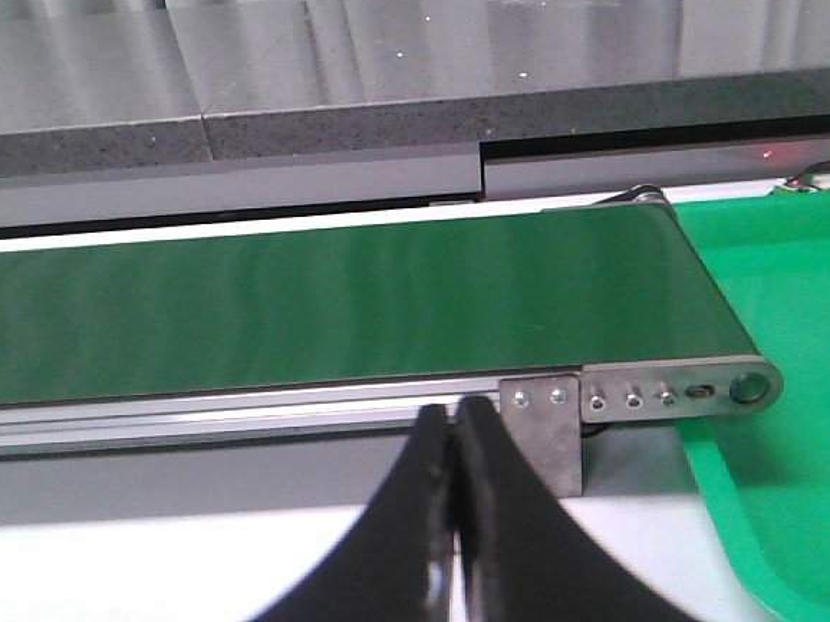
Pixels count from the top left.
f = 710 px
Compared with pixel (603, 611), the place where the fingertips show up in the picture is higher.
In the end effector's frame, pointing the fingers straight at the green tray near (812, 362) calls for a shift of 19 centimetres to the right and 12 centimetres down.
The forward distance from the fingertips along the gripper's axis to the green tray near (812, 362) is 25 centimetres.
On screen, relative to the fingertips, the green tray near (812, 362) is higher.
